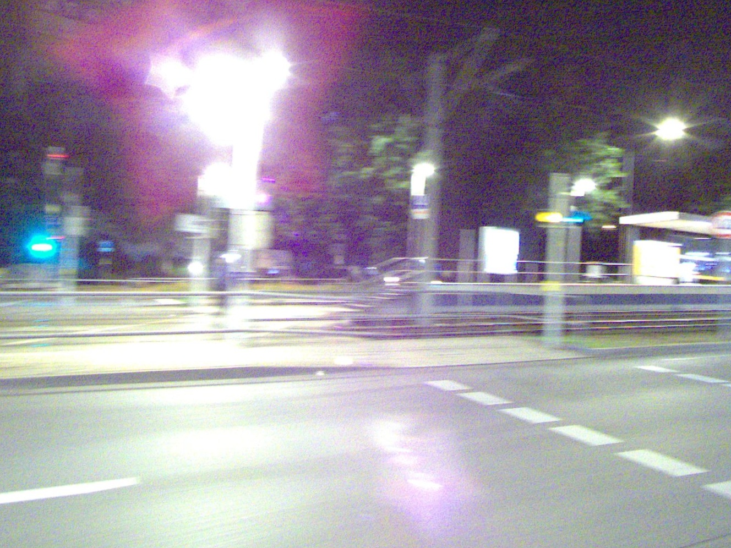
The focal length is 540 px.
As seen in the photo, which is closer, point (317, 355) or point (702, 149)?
point (317, 355)

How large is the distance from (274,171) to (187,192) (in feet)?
20.2

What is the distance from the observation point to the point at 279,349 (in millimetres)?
8259

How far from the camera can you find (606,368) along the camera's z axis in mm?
8452

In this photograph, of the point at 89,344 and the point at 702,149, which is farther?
the point at 702,149

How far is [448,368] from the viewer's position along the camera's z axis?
7822 millimetres

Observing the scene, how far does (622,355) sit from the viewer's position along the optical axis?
9.64 meters

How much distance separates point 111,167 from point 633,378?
111 ft

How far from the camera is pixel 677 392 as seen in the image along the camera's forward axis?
7.07 m

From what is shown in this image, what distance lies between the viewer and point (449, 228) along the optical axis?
56991 millimetres

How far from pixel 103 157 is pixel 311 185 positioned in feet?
45.2

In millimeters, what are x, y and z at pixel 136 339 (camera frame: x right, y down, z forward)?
(-3938, 1095, 9014)

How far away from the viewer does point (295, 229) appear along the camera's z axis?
123 feet

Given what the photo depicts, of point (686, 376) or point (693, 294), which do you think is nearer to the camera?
point (686, 376)

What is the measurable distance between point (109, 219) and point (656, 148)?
220 ft

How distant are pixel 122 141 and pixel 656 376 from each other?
110ft

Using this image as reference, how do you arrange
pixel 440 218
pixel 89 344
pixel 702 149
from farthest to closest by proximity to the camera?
1. pixel 702 149
2. pixel 440 218
3. pixel 89 344

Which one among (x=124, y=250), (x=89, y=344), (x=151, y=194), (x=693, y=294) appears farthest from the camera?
(x=124, y=250)

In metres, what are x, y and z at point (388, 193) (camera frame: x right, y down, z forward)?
(1.39, -4.77, 33.71)

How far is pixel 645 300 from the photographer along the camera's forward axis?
82.5 feet

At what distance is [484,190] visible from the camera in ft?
152

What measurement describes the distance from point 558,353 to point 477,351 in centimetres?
136

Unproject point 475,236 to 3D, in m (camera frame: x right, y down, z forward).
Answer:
(9.54, -3.16, 48.80)
